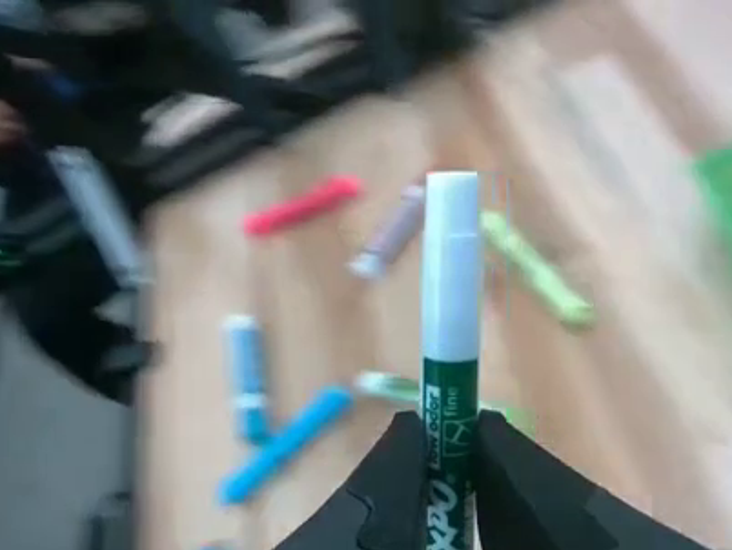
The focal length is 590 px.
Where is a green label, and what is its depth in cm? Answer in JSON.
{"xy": [448, 379], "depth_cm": 9.5}
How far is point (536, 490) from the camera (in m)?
0.074
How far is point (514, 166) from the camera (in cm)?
49.4
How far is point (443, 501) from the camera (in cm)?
9.8
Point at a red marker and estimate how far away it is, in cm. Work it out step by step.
Position in the image: (339, 188)
Endpoints: (248, 231), (359, 180)
Span in the image = sqrt((359 - 248)^2 + (231 - 180)^2) = 122 px
True span ≈ 12.0 cm
Depth = focal length * true span / span in the image = 590 * 12.0 / 122 = 58.0 cm
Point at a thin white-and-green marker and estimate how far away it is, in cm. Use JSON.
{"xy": [452, 237], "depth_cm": 9.2}
